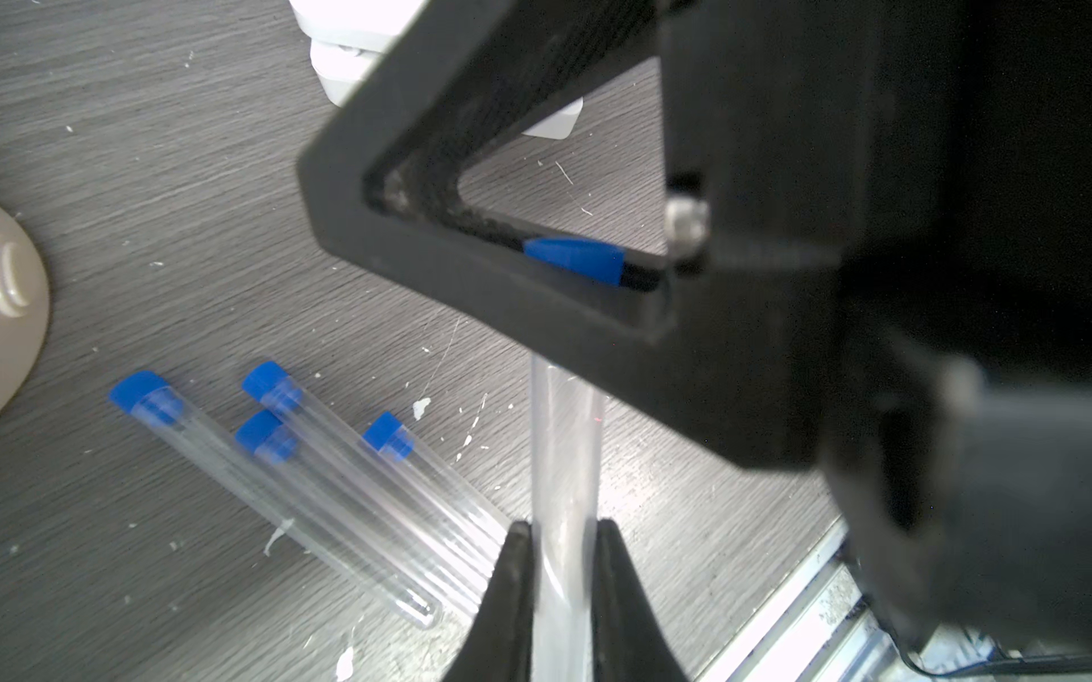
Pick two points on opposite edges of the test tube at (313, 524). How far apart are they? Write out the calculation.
Actual size ≈ 16.3 cm
Endpoints: (123, 380), (437, 618)
Size in pixels = √((437 - 123)² + (618 - 380)²) = 394 px
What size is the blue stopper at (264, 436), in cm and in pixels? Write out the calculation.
Actual size ≈ 2.3 cm
Endpoints: (247, 419), (286, 458)
Size in pixels = √((286 - 247)² + (458 - 419)²) = 55 px
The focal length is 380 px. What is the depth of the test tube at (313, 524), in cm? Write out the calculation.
Distance from the camera = focal length × actual size / size in pixels = 380 × 16.3 / 394 = 15.7 cm
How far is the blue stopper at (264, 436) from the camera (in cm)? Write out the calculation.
Distance from the camera = focal length × actual size / size in pixels = 380 × 2.3 / 55 = 15.9 cm
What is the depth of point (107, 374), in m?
0.160
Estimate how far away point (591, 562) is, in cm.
8.6
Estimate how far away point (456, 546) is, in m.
0.184
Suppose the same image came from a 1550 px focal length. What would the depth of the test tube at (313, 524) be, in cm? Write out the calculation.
Distance from the camera = focal length × actual size / size in pixels = 1550 × 16.3 / 394 = 64.1 cm
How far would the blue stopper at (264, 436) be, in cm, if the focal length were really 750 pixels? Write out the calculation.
Distance from the camera = focal length × actual size / size in pixels = 750 × 2.3 / 55 = 31.4 cm
